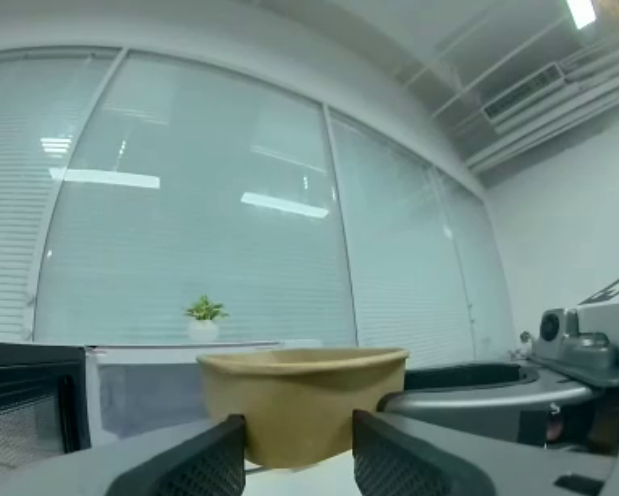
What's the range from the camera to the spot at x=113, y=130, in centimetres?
~70.8 centimetres.
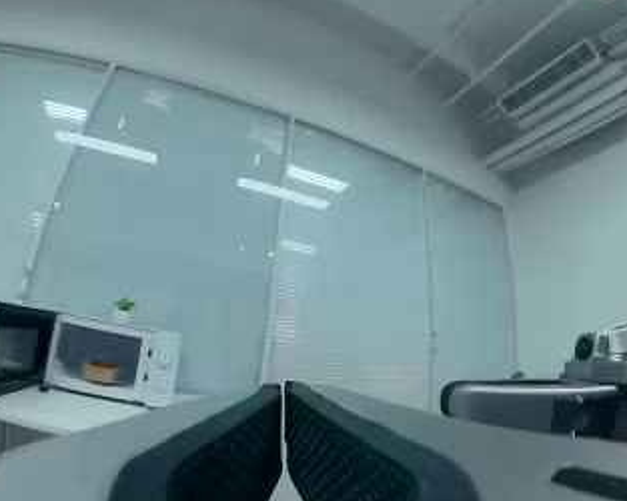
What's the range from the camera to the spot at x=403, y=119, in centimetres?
~225.5 centimetres.
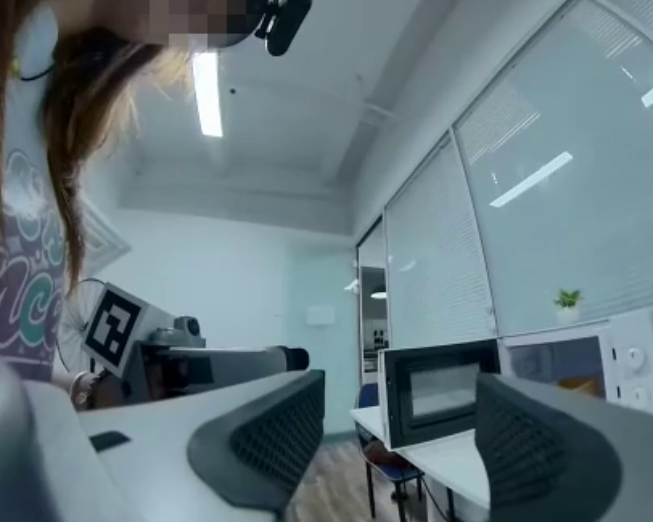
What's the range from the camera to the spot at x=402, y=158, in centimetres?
~193.5 centimetres.
